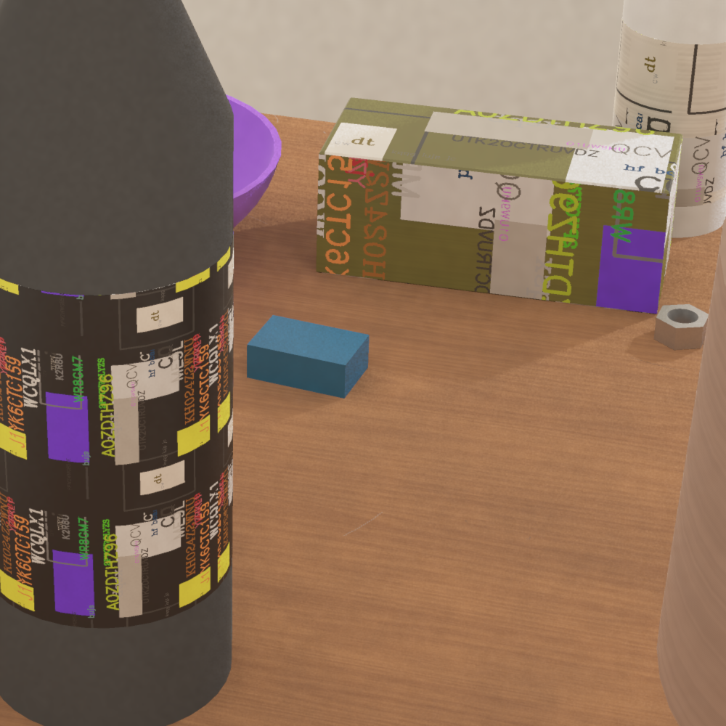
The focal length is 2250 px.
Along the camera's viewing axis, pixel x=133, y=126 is 587 millimetres out.
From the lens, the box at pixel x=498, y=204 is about 914 millimetres away.
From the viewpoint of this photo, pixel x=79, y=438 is 626 millimetres away.
